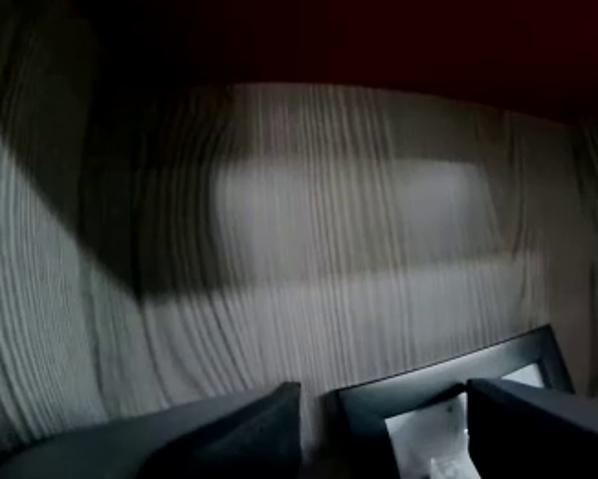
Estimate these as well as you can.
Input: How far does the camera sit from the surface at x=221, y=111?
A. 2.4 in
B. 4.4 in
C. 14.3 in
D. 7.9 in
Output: B
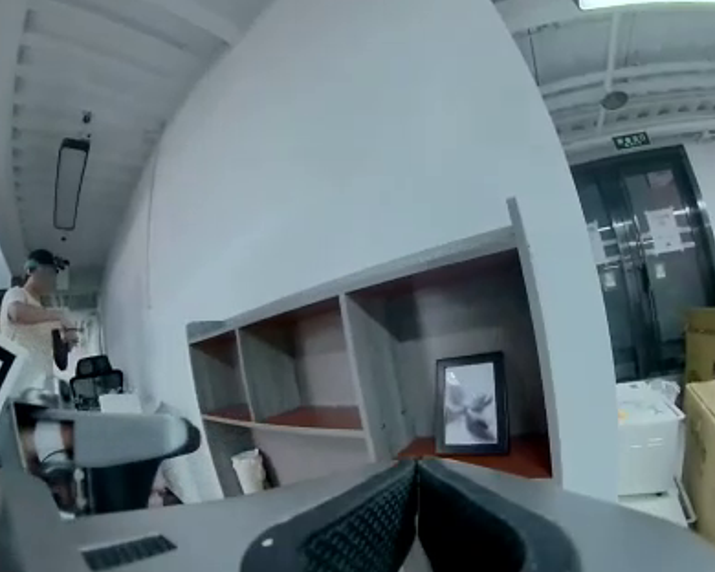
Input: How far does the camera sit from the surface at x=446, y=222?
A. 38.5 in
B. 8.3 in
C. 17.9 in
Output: C
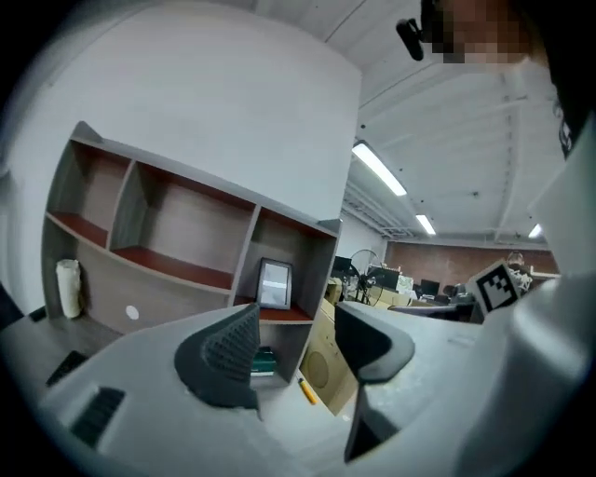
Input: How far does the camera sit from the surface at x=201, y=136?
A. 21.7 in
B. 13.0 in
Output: B
